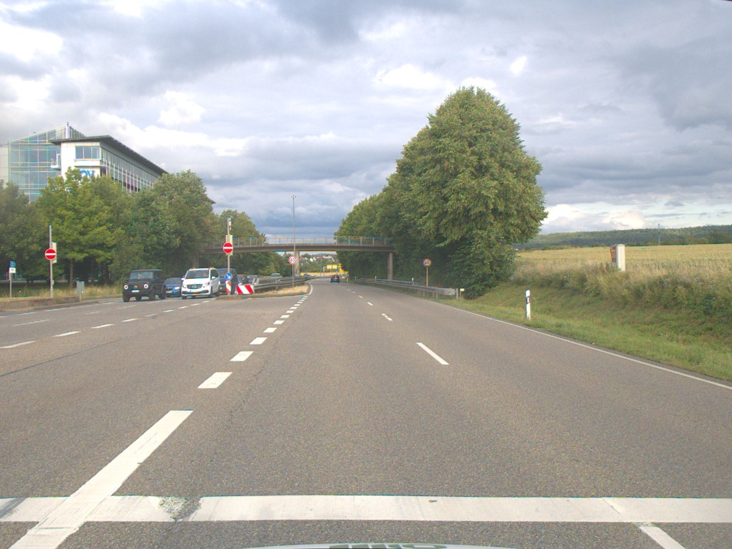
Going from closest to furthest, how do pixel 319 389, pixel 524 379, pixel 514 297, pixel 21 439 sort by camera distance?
pixel 21 439, pixel 319 389, pixel 524 379, pixel 514 297

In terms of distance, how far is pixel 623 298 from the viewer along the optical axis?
87.2ft

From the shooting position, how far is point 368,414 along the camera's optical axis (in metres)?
8.02

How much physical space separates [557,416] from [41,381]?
23.0ft

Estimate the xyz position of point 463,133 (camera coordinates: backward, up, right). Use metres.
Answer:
(-47.38, 8.58, 6.26)

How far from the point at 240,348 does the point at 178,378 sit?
415cm

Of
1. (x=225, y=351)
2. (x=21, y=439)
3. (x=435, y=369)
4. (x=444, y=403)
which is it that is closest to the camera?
(x=21, y=439)

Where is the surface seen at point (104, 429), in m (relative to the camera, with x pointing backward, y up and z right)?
(-7.20, -1.45, -2.57)

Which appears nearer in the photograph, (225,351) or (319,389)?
(319,389)

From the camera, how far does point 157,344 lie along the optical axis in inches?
623

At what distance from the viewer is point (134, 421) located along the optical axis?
7.60 m

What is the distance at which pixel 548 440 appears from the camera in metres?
6.96

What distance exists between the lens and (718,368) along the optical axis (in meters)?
12.1

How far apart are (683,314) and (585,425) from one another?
15.6 m

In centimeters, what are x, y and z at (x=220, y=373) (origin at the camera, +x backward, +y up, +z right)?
(-1127, -144, -222)

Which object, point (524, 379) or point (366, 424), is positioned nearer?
point (366, 424)

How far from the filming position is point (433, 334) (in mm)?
18852

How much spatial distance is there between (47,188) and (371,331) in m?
65.9

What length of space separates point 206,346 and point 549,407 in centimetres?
869

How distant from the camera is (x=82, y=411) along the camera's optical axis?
8.04 m

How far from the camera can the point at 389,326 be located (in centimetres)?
2135

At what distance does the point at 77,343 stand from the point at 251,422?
9961 millimetres

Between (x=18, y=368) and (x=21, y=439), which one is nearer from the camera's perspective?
(x=21, y=439)
